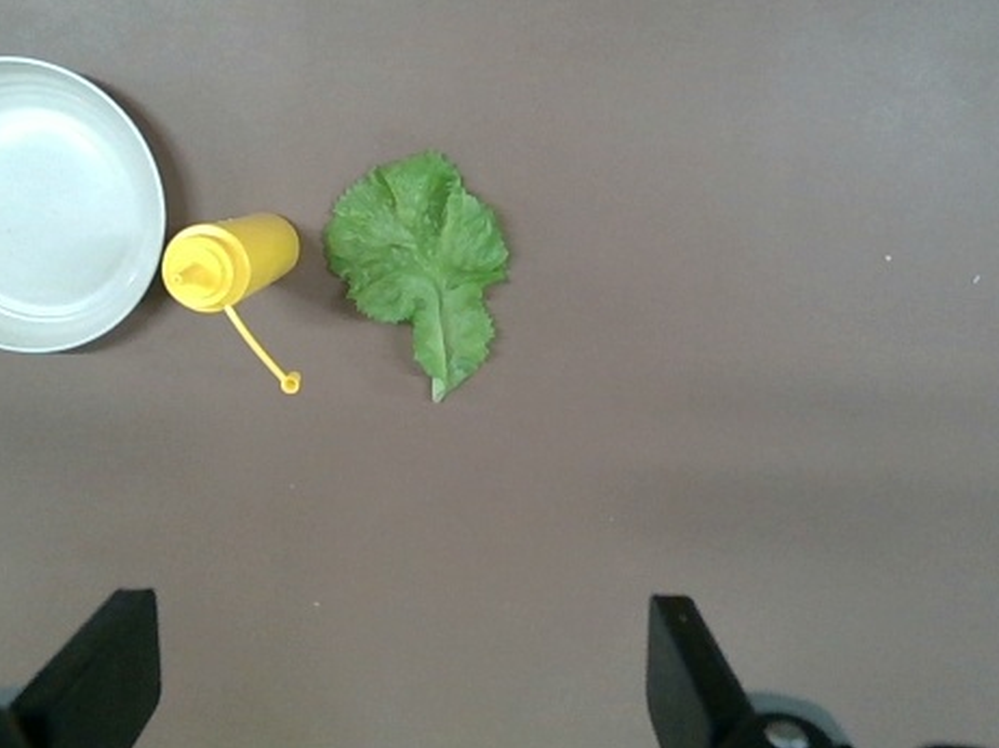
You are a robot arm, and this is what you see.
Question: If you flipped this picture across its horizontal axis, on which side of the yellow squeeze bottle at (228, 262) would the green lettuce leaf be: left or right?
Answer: Right

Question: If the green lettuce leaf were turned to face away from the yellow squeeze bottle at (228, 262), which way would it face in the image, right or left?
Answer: Right

